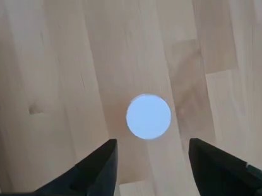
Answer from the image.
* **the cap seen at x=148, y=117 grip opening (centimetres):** 4.5
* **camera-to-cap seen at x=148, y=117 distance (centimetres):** 20.2
